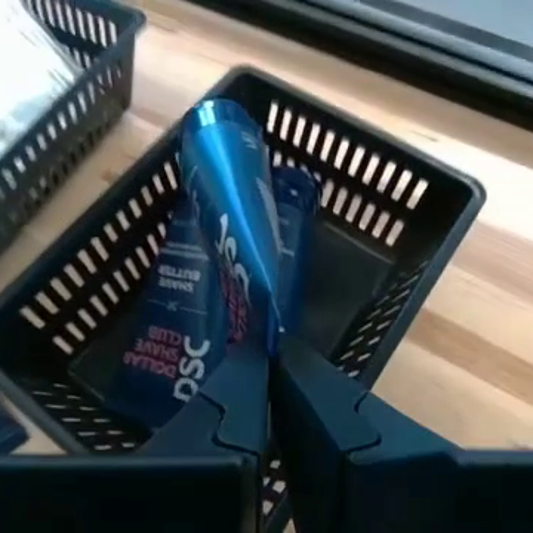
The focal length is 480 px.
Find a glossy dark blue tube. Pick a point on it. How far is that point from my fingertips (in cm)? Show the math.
Where the fingertips would meet: pixel (273, 348), depth ≈ 10.9 cm
Glossy dark blue tube: pixel (225, 165), depth ≈ 12.5 cm
Forward = object depth - fingertip depth = 12.5 - 10.9 = 1.6 cm
Right of the fingertips ≈ -1.1 cm
Down from the fingertips ≈ -4.5 cm
Distance = √(forward² + right² + down²) = √(1.6² + (-1.1)² + (-4.5)²) = 4.9 cm
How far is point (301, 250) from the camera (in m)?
0.196
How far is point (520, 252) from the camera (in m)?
0.217
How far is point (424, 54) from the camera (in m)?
0.259
